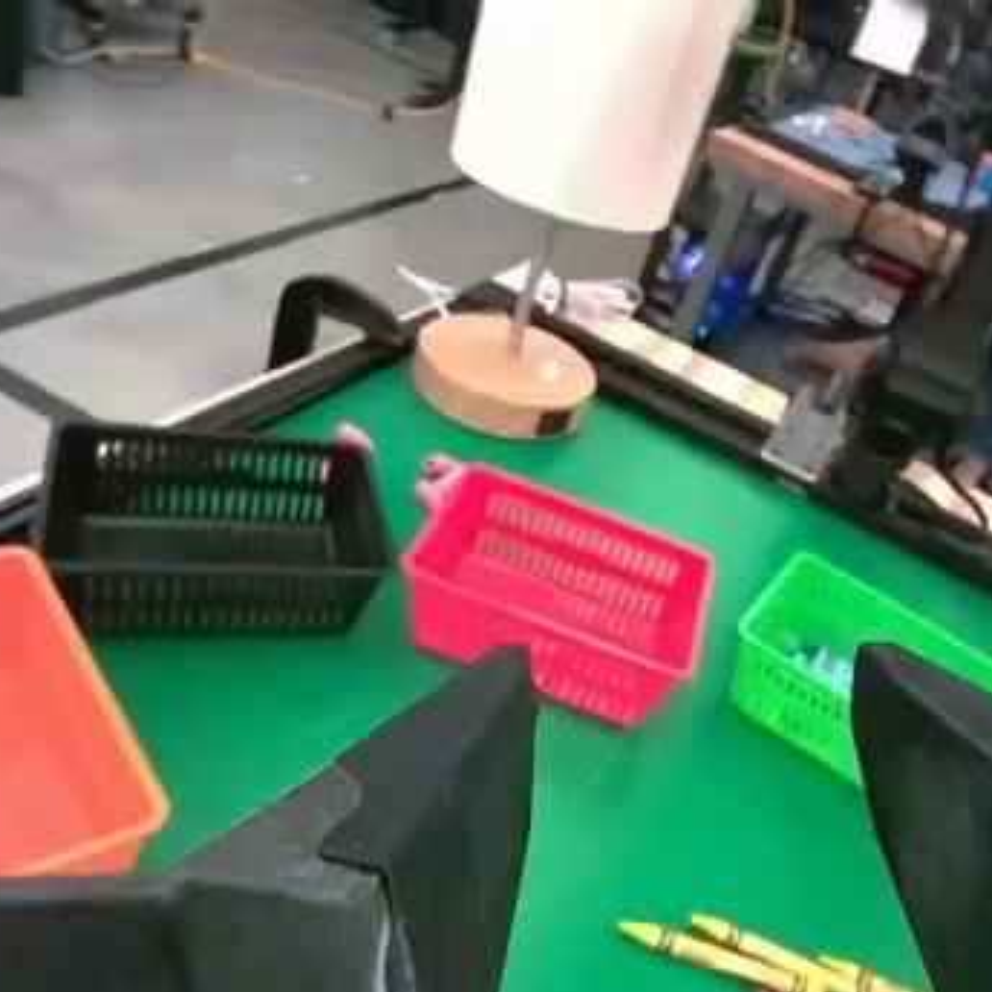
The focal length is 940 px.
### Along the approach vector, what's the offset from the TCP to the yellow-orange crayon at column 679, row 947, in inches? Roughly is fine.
8

